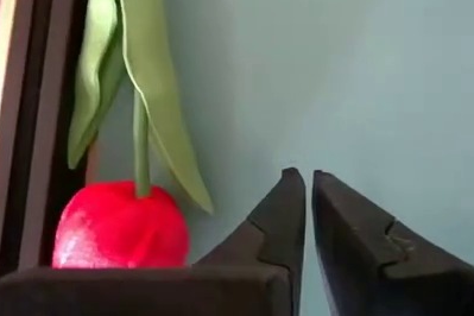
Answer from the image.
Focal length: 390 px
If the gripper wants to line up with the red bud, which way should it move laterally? Left
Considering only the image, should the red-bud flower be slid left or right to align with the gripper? Right
